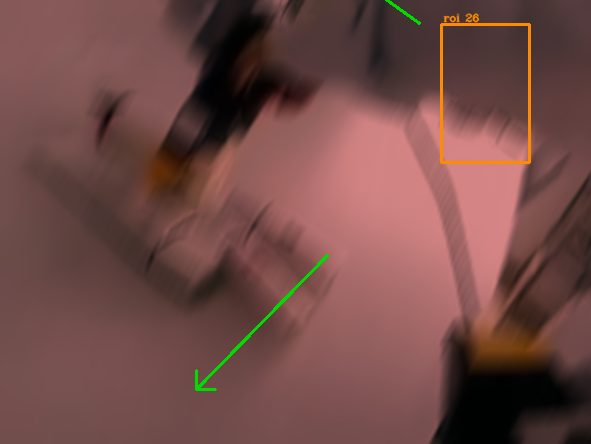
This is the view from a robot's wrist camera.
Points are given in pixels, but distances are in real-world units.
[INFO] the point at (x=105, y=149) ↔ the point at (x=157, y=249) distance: 15.1 centimeters
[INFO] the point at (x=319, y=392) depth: 29.1 centimeters
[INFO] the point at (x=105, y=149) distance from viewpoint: 38.1 centimeters
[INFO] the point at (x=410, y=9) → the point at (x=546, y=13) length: 8.2 centimeters
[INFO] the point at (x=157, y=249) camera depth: 29.2 centimeters
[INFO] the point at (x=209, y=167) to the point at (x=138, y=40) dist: 40.9 centimeters
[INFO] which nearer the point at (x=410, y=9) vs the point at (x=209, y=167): the point at (x=410, y=9)
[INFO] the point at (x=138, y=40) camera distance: 63.3 centimeters
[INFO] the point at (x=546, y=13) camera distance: 18.4 centimeters
